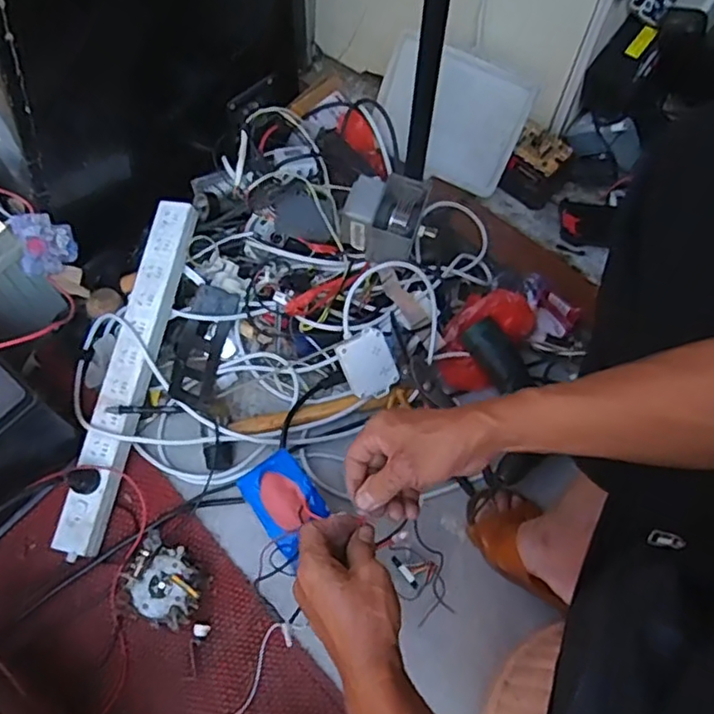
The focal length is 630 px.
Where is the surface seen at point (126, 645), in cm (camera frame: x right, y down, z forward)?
(-27.4, 34.3, 73.7)

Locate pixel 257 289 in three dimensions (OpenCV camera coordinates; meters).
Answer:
(-0.144, -0.098, 0.900)

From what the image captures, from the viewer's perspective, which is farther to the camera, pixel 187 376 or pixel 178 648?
pixel 187 376

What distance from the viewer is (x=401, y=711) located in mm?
425

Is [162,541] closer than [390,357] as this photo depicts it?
Yes

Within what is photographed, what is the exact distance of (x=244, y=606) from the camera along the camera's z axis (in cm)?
76.0

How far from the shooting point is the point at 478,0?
94.3cm

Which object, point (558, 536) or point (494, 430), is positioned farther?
point (558, 536)

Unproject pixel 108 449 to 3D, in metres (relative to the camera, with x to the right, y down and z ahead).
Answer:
(-0.316, 0.118, 0.788)

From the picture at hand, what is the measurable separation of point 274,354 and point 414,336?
0.201 metres

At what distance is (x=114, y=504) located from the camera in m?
0.793

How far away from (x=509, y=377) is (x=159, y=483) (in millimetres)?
491

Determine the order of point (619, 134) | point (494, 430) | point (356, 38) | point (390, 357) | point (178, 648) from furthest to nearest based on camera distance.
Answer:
point (356, 38) > point (619, 134) > point (390, 357) > point (178, 648) > point (494, 430)

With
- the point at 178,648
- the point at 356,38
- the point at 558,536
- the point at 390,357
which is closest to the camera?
the point at 558,536

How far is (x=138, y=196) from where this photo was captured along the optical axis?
883 millimetres

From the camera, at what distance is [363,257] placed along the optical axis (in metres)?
0.874

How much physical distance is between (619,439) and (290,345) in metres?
0.537

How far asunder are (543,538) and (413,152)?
520 mm

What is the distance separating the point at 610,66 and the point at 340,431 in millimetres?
640

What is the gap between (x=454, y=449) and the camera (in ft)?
1.695

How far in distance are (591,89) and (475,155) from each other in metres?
0.186

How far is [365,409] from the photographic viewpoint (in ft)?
2.812

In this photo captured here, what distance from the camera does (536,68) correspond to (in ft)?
3.297
